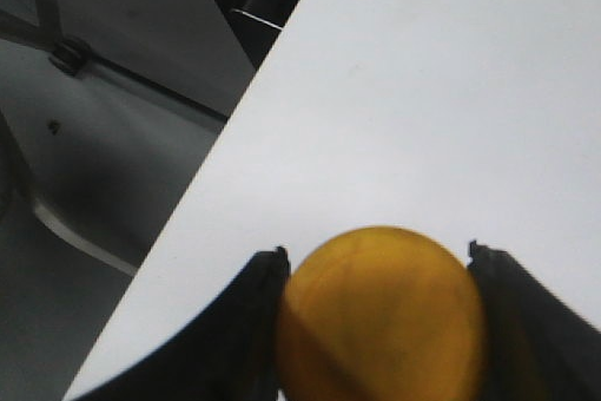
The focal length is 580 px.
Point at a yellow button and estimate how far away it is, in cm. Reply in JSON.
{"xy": [381, 359], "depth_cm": 9.6}
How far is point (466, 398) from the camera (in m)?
0.096
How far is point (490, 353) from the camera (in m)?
0.104
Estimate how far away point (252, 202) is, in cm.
20.0
